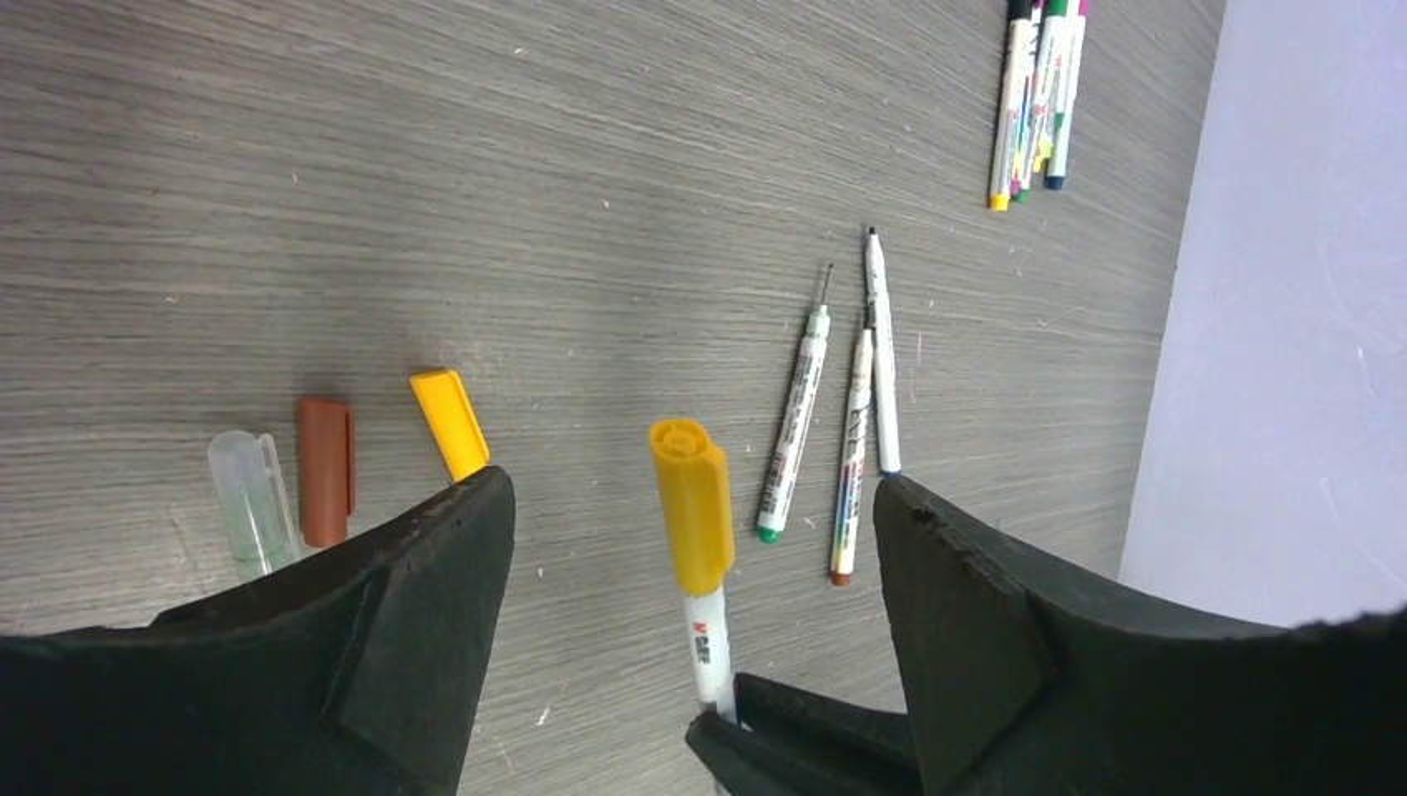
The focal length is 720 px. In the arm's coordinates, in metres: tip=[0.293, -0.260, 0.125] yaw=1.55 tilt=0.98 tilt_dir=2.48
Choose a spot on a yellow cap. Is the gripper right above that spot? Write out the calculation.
Yellow cap: pixel (691, 463)
Going straight down, the gripper lands at: (691, 488)
Offset right in the image ~ -0.010 m
Offset up in the image ~ 0.009 m
Image right, in the arm's axes = (cos(yaw), sin(yaw)) = (cos(1.55), sin(1.55)) = (0.021, 1.000)
Image up, in the arm's axes = (-sin(yaw), cos(yaw)) = (-1.000, 0.021)
Move = offset right * image right + offset up * image up = -0.010 * (0.021, 1.000) + 0.009 * (-1.000, 0.021) = (-0.009, -0.010) m
New position = tip + move = (0.293, -0.260) + (-0.009, -0.010) = (0.284, -0.270) m
Distance to move = sqrt((-0.009)**2 + (-0.010)**2) = 0.013 m
Lined up (within 0.02 m)? 0.013 < 0.02, so yes
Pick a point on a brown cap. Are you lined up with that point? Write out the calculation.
Brown cap: pixel (324, 415)
Going straight down, the gripper lands at: (691, 488)
Offset right in the image ~ -0.045 m
Offset up in the image ~ 0.008 m
Image right, in the arm's axes = (cos(yaw), sin(yaw)) = (cos(1.55), sin(1.55)) = (0.021, 1.000)
Image up, in the arm's axes = (-sin(yaw), cos(yaw)) = (-1.000, 0.021)
Move = offset right * image right + offset up * image up = -0.045 * (0.021, 1.000) + 0.008 * (-1.000, 0.021) = (-0.009, -0.045) m
New position = tip + move = (0.293, -0.260) + (-0.009, -0.045) = (0.284, -0.305) m
Distance to move = sqrt((-0.009)**2 + (-0.045)**2) = 0.046 m
Lined up (within 0.02 m)? 0.046 >= 0.02, so no
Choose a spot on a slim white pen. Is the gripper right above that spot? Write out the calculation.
Slim white pen: pixel (856, 407)
Going straight down, the gripper lands at: (691, 488)
Offset right in the image ~ 0.186 m
Offset up in the image ~ -0.013 m (measured in the arm's xy plane; from this camera angle, the point appears above the landing spot)
Image right, in the arm's axes = (cos(yaw), sin(yaw)) = (cos(1.55), sin(1.55)) = (0.021, 1.000)
Image up, in the arm's axes = (-sin(yaw), cos(yaw)) = (-1.000, 0.021)
Move = offset right * image right + offset up * image up = 0.186 * (0.021, 1.000) + (-0.013) * (-1.000, 0.021) = (0.017, 0.186) m
New position = tip + move = (0.293, -0.260) + (0.017, 0.186) = (0.310, -0.074) m
Distance to move = sqrt(0.017**2 + 0.186**2) = 0.187 m
Lined up (within 0.02 m)? 0.187 >= 0.02, so no
